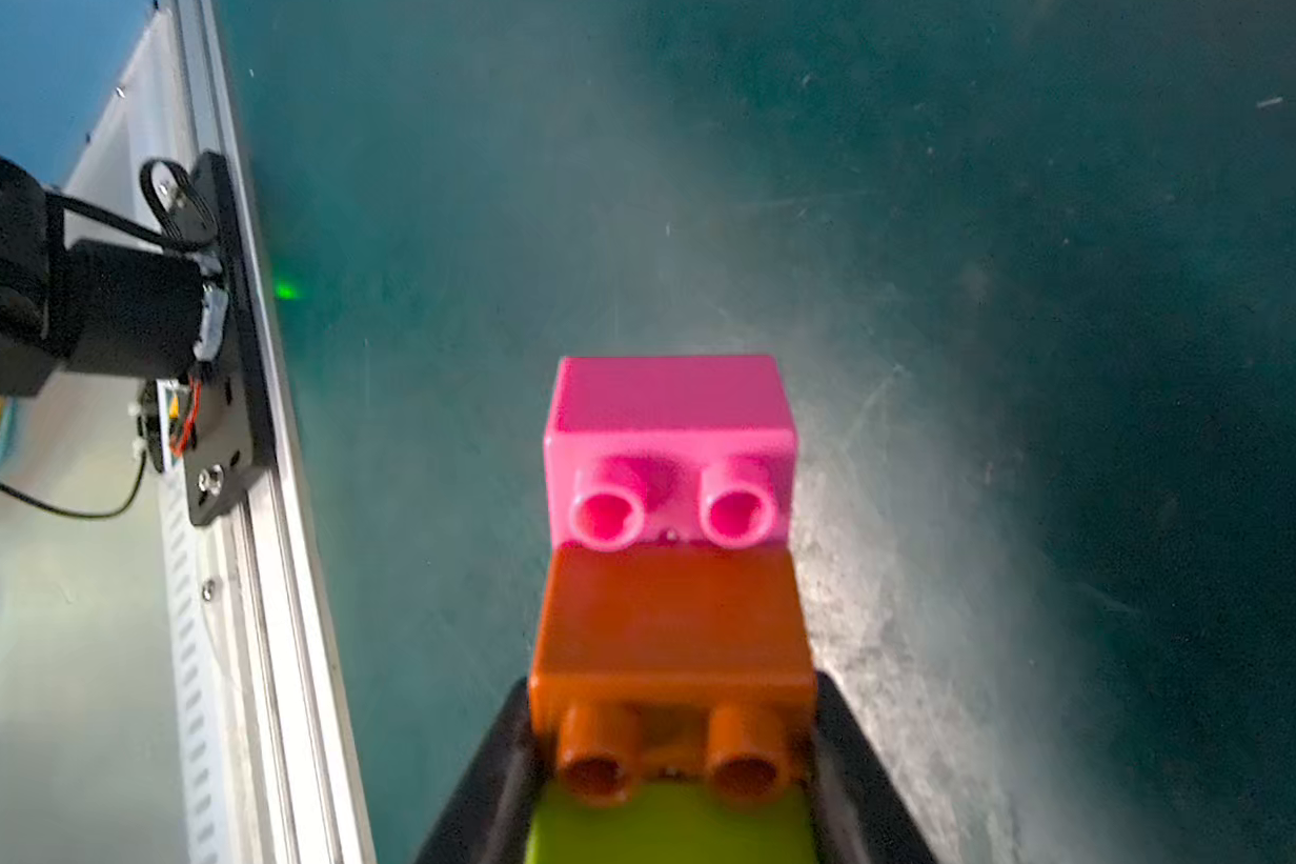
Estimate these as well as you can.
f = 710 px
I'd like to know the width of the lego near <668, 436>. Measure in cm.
About 3.2cm across.
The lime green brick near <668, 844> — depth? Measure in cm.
About 7.4cm.
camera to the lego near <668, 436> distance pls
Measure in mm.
Close to 89mm.
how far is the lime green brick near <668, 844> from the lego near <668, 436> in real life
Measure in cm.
I'd say 4.1cm.
